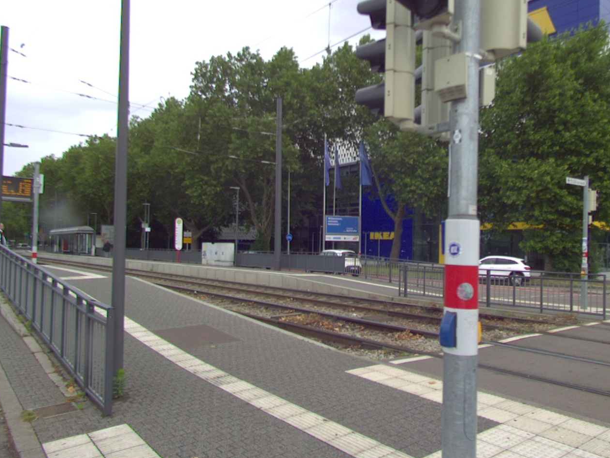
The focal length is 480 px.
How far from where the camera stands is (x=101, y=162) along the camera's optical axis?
57.1 metres

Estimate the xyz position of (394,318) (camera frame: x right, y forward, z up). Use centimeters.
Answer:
(211, 1112, -204)

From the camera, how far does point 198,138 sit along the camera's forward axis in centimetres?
4642

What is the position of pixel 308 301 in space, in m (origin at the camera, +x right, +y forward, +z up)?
(0.15, 15.50, -2.27)

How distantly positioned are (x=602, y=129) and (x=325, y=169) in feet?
69.3

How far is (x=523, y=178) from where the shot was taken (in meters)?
32.9

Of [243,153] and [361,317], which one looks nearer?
[361,317]

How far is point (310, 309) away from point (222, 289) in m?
8.01

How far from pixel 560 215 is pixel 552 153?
395 centimetres

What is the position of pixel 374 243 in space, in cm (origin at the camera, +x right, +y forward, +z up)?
(1053, 7157, -209)

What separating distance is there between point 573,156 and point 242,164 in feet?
82.7

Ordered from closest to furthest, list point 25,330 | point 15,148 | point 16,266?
point 25,330
point 16,266
point 15,148

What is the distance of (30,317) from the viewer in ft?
24.4

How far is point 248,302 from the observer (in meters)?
15.1

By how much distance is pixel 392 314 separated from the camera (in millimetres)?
11993

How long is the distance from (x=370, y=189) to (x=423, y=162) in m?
8.11

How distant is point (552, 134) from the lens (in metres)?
29.7

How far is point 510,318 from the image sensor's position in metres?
10.3

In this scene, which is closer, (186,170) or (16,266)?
(16,266)

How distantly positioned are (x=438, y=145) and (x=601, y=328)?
39.8 metres

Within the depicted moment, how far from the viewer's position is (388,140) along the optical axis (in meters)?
39.3

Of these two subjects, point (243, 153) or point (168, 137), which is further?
point (168, 137)

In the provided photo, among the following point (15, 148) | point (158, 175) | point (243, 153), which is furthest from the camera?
point (158, 175)
